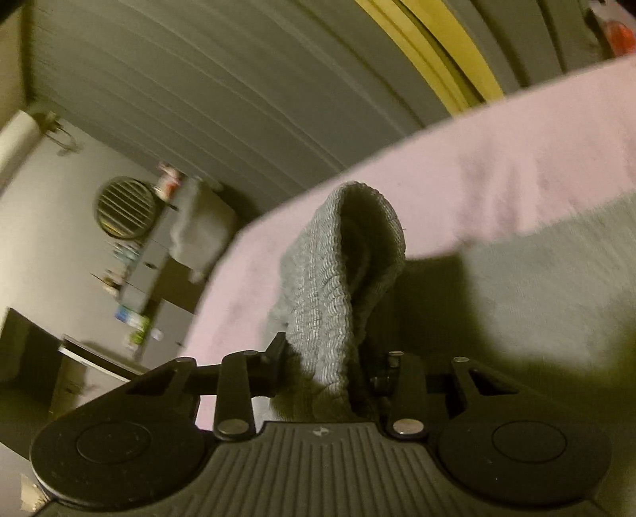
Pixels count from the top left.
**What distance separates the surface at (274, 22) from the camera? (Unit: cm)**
75.5

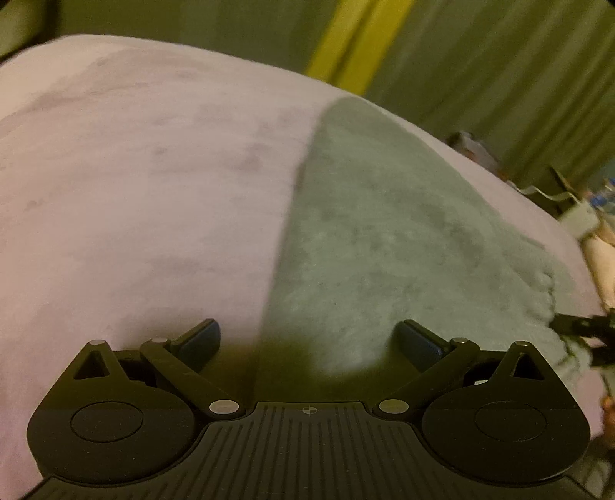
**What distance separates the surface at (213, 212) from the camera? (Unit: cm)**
18.5

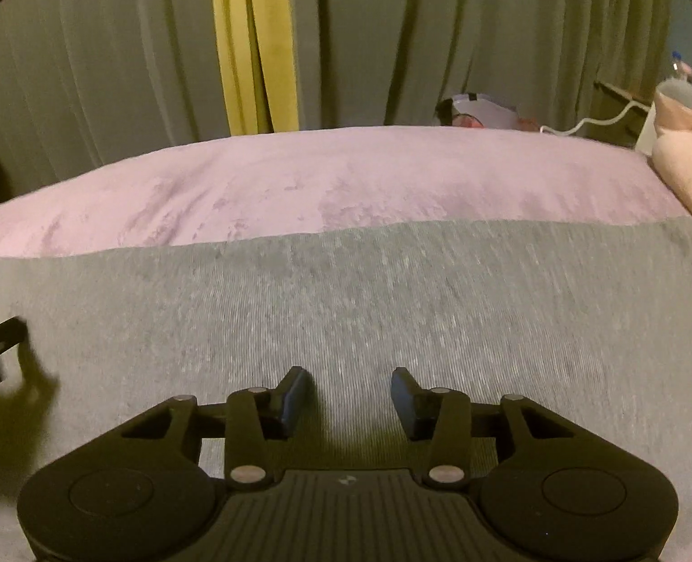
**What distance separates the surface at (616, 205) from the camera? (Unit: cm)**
25.6

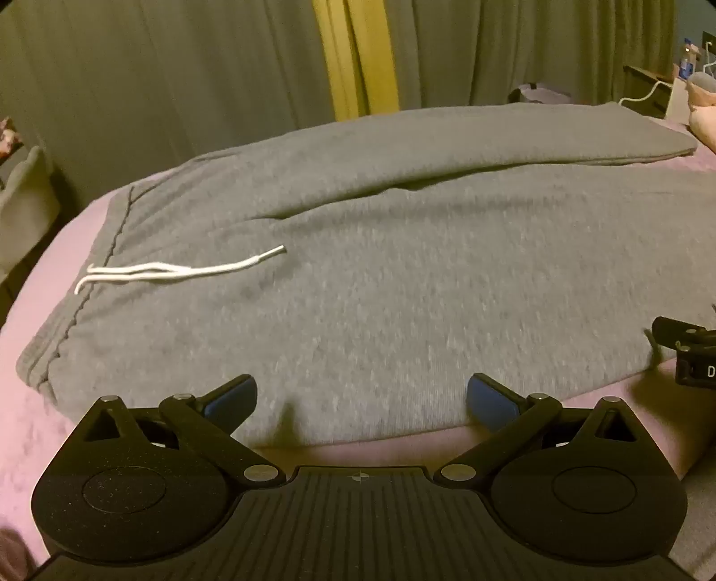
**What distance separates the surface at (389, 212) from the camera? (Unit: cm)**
21.8

